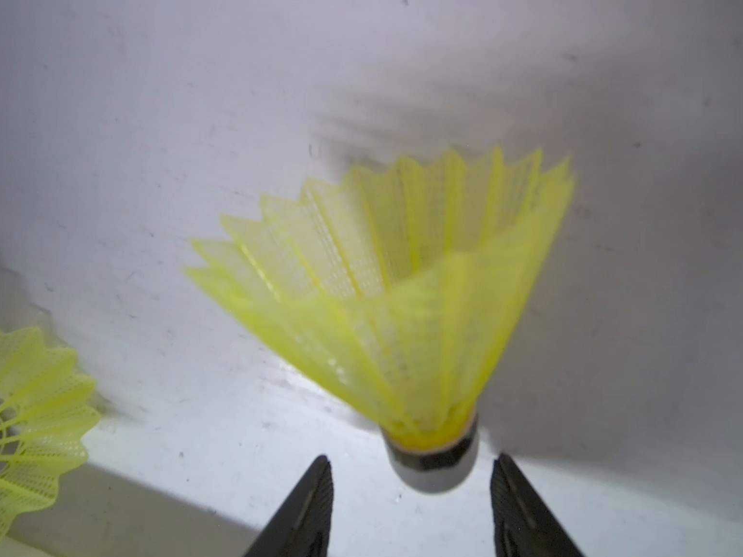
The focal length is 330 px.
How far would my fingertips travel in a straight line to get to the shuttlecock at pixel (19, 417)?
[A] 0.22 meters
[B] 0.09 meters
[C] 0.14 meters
C
